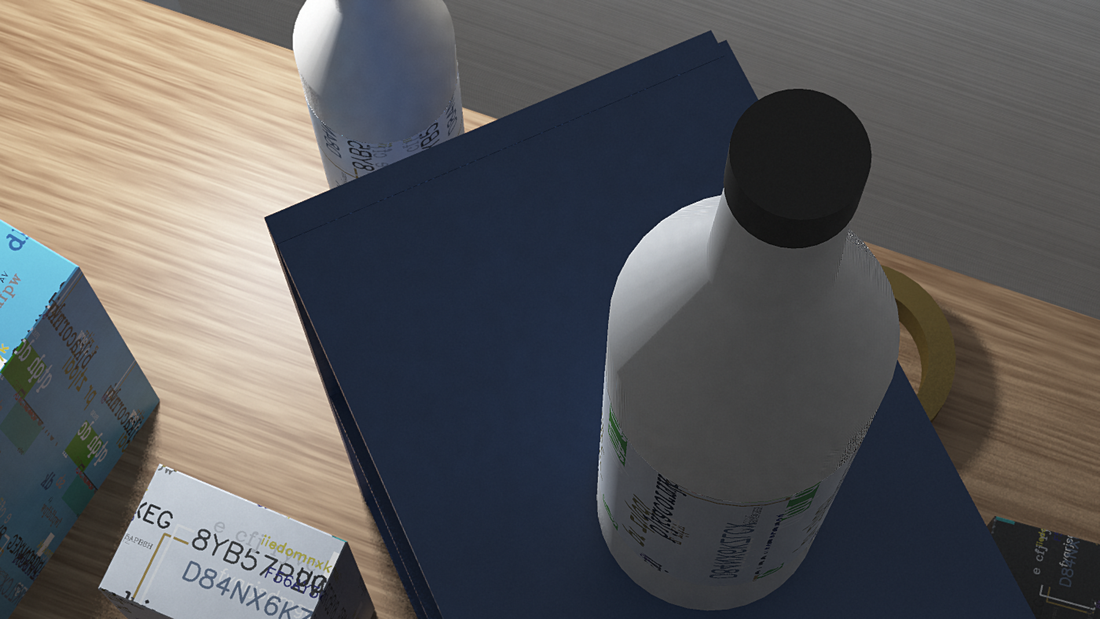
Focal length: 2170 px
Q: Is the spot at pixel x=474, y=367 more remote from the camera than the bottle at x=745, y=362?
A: Yes.
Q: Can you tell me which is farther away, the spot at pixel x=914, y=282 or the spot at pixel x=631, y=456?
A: The spot at pixel x=914, y=282.
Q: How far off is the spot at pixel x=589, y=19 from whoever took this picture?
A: 1526 millimeters.
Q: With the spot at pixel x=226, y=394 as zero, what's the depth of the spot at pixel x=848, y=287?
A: -635 millimeters.
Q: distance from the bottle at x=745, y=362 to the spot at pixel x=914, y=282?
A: 646 millimeters.
